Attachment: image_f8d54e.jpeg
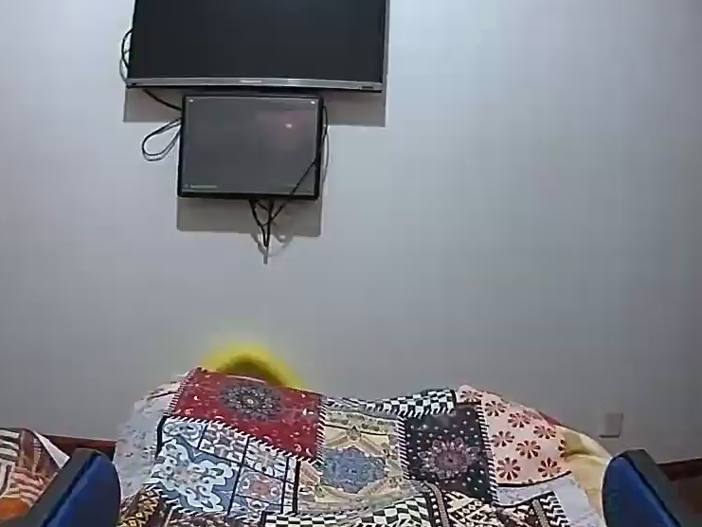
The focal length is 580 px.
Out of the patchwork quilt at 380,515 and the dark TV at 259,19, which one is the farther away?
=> dark TV
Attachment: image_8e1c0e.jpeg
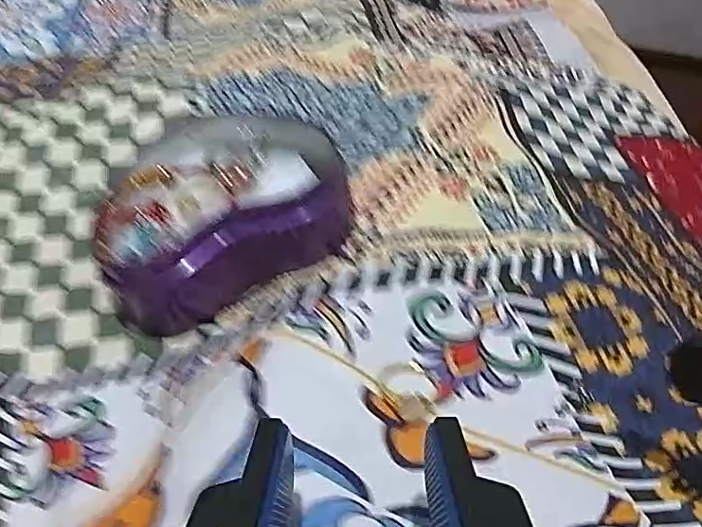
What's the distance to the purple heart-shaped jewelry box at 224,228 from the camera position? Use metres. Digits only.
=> 0.19
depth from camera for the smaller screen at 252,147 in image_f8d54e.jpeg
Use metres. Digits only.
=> 1.53
